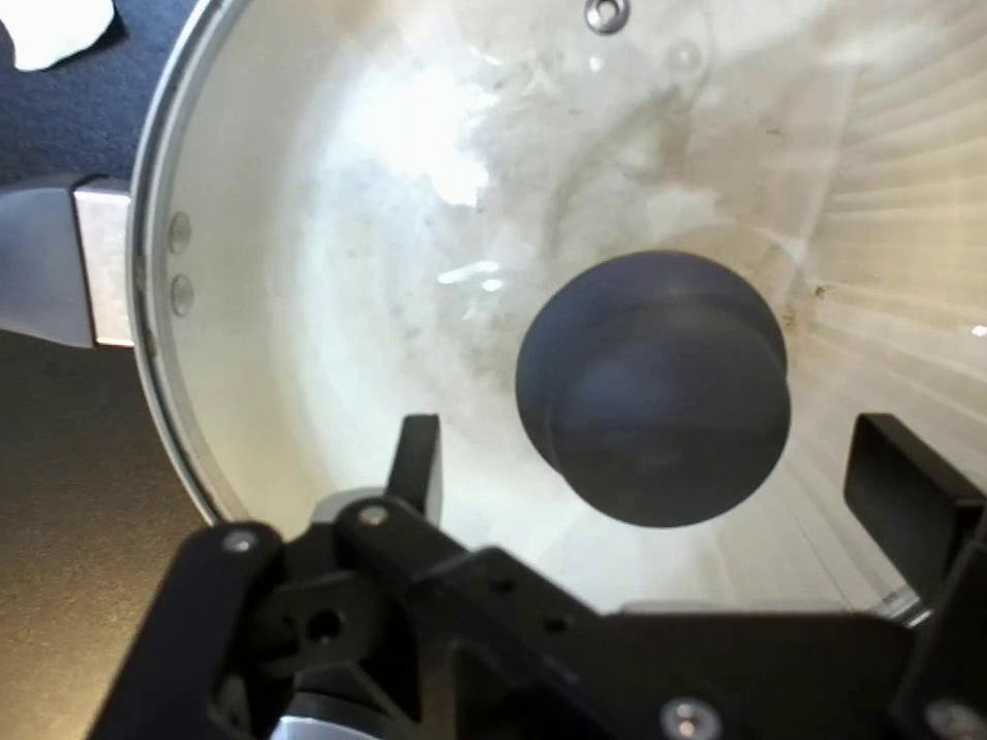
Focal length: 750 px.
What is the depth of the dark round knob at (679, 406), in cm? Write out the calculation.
Real span ≈ 6.2 cm
Endpoints: (564, 286), (758, 487)
Span in the image = √((758 - 564)² + (487 - 286)²) = 279 px
Depth = focal length × real span / span in the image = 750 × 6.2 / 279 = 16.7 cm
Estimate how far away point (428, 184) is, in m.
0.261
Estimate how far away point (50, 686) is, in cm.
34.2
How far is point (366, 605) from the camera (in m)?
0.114
